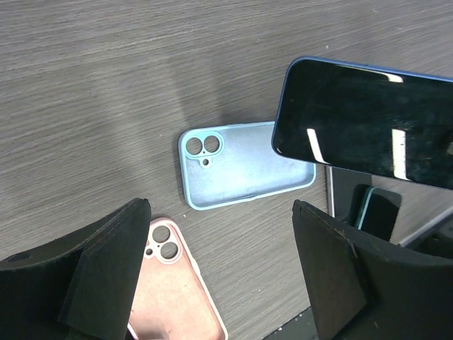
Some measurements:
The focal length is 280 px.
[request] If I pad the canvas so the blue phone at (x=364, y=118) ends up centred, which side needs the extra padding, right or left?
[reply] right
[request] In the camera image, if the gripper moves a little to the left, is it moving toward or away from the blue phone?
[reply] away from
